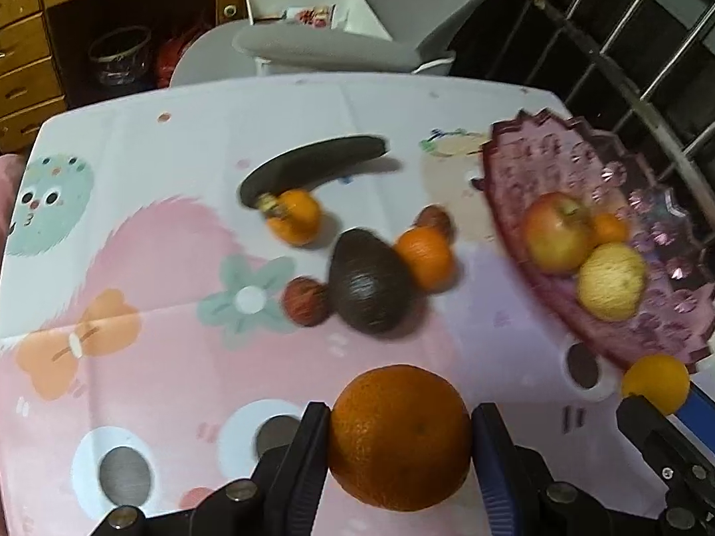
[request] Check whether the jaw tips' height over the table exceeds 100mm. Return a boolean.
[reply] True
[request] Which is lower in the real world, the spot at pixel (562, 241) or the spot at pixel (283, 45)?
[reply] spot at pixel (283, 45)
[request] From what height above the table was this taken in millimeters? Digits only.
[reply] 267
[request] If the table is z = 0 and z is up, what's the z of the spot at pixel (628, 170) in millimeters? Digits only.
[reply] 55
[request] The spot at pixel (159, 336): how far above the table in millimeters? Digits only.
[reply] 0
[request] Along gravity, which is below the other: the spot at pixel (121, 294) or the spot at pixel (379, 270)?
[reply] spot at pixel (121, 294)
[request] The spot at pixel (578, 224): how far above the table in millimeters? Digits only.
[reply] 64
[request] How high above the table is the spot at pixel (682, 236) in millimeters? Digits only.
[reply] 57
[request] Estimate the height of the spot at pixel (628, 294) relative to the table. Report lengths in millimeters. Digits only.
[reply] 58
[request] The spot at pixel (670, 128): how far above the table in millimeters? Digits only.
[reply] 64
